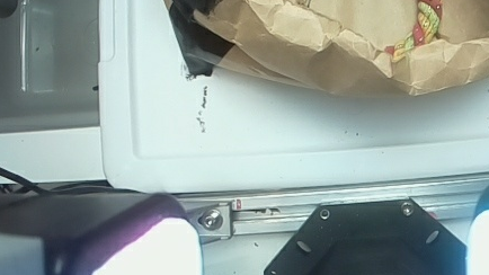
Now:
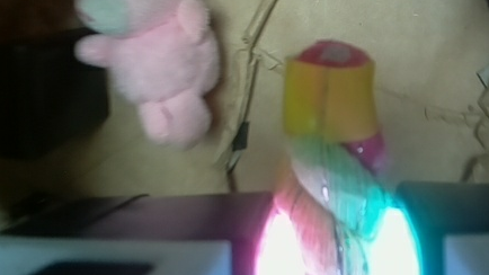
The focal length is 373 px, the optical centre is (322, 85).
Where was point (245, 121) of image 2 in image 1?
out of view
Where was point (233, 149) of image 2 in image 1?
out of view
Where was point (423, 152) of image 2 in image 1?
out of view
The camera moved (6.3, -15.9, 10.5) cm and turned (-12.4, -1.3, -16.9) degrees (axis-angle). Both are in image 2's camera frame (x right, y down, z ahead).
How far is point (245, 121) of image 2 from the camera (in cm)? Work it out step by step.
Same point in image 1: out of view, so can't triangulate
Depth by eye ≈ 16.6 cm
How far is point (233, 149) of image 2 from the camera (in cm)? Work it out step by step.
Same point in image 1: out of view, so can't triangulate
Depth by eye ≈ 16.8 cm
